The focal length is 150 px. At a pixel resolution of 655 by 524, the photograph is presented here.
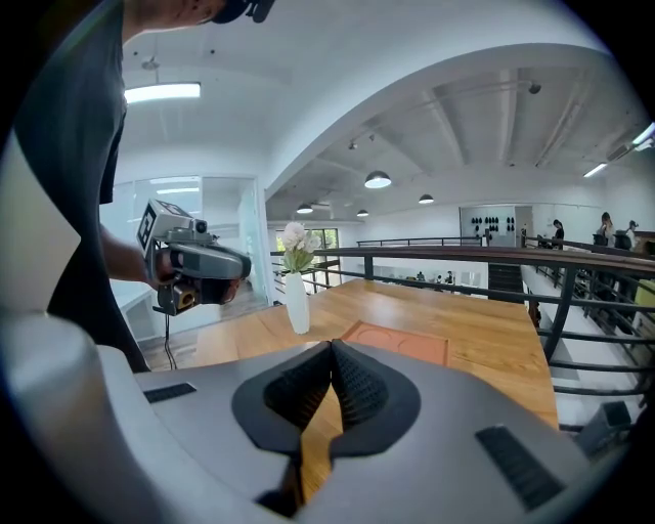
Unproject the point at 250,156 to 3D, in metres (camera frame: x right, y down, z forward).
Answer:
(-1.572, -2.121, 2.447)

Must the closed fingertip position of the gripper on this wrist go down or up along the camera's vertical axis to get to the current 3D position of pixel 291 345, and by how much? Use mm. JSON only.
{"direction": "down", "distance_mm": 203}

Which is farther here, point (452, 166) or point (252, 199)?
point (452, 166)

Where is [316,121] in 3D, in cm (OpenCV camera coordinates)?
(-16.0, -160.9, 136.1)

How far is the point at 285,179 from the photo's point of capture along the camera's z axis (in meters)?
2.399

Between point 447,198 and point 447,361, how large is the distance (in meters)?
7.189

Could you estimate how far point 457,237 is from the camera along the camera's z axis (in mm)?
5086

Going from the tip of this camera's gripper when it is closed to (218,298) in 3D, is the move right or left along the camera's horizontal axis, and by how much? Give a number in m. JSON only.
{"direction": "left", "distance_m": 0.163}

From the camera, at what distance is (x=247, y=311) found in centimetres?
270.7

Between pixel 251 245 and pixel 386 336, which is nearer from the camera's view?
pixel 386 336

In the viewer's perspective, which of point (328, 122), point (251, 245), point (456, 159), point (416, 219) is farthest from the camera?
point (416, 219)

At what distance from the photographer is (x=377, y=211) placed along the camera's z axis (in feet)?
24.382

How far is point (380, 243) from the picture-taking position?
7.743 metres

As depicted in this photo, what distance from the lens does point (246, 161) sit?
2421 millimetres

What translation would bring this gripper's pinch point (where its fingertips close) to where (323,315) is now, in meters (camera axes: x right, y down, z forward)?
(-0.024, 0.168, 0.545)

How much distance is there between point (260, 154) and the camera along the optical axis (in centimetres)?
255.5

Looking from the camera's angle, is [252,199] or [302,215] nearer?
[252,199]

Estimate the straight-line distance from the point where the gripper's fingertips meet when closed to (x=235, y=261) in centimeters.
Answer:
12.2

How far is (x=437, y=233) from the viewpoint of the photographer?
580.0 cm

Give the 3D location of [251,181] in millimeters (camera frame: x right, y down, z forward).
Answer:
(-1598, -1671, 2684)

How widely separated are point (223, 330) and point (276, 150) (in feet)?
9.329

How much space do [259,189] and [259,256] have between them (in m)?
1.313

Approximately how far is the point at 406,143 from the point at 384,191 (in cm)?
333.8

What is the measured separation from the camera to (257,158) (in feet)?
8.326

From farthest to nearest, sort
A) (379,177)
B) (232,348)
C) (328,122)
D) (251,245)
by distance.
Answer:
(251,245) → (379,177) → (328,122) → (232,348)

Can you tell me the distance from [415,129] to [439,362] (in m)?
4.964

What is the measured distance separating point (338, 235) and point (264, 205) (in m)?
5.460
